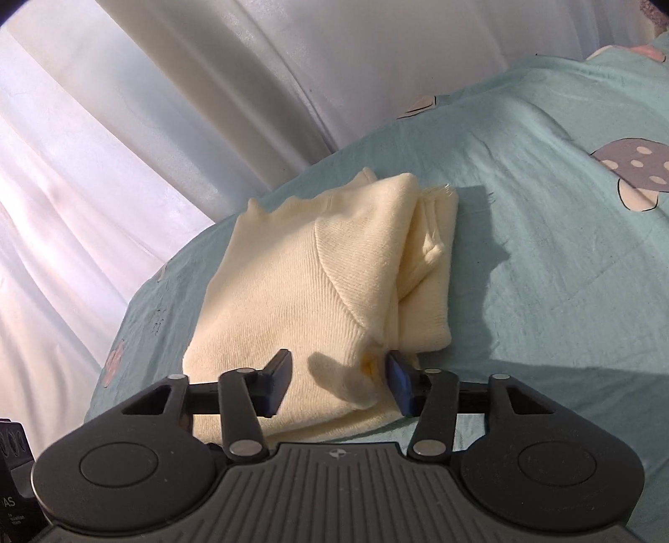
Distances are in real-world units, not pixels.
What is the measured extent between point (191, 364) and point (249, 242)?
0.452 feet

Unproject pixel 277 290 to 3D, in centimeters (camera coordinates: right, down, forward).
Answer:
(-4.0, 0.5, 20.1)

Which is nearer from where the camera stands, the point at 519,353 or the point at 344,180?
the point at 519,353

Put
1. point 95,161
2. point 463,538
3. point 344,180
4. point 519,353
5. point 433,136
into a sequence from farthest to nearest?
1. point 95,161
2. point 344,180
3. point 433,136
4. point 519,353
5. point 463,538

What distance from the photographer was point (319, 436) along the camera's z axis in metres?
0.153

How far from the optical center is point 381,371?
0.135m

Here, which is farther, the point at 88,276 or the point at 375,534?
the point at 88,276

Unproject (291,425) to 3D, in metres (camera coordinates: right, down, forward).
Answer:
(-0.024, 0.073, 0.149)

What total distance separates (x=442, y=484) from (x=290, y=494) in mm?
27

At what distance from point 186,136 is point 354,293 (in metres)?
0.527

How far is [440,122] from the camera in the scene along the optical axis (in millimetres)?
309

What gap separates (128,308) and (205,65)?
2.367ft

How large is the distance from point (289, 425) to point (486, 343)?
0.362 feet

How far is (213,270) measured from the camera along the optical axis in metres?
0.461

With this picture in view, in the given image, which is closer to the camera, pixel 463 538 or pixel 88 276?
pixel 463 538

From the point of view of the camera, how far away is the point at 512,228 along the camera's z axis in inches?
7.02

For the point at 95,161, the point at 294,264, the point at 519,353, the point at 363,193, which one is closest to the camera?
the point at 519,353

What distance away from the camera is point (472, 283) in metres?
0.175

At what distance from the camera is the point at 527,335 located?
0.136 meters

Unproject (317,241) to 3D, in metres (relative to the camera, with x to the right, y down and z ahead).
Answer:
(-0.014, -0.029, 0.208)

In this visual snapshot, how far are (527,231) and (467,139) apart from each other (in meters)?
0.144

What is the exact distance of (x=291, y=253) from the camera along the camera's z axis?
22.1 centimetres

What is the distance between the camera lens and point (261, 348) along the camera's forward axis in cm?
18.3
